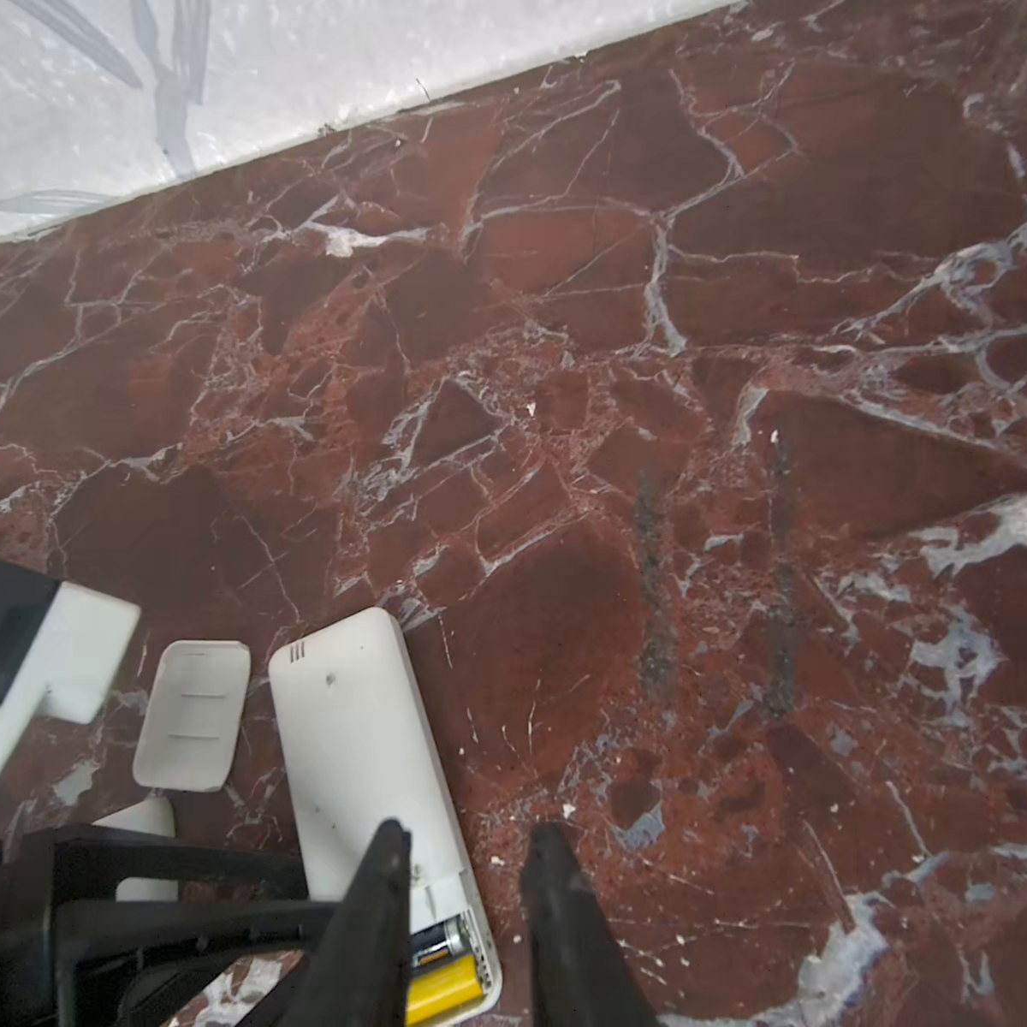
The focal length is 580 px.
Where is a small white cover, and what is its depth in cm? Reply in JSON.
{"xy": [200, 686], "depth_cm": 24.6}
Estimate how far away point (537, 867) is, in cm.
8.3
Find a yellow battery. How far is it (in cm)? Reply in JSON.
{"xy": [451, 986], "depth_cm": 17.8}
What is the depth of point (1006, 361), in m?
0.229
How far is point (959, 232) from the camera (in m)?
0.255
